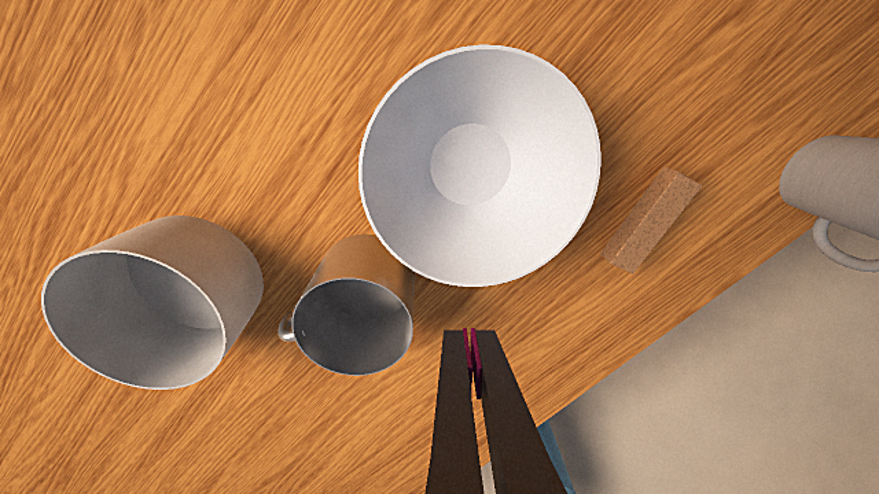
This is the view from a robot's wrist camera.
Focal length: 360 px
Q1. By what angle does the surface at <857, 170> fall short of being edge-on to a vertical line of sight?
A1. 3°

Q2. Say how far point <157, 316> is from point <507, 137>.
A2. 38.1 cm

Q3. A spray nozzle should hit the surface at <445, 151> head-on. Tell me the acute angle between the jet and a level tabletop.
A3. 90°

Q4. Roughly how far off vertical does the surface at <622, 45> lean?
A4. 90°

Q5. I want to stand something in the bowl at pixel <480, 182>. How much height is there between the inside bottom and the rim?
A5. 5.8 cm

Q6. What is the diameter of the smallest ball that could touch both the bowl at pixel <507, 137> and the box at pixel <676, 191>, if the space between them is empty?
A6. 7.9 cm

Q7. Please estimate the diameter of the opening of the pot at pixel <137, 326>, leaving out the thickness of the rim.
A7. 12.7 cm

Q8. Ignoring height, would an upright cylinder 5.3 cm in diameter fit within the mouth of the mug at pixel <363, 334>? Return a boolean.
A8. true

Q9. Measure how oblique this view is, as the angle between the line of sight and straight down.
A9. 24°

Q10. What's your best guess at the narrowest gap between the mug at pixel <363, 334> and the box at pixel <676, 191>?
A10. 18.6 cm

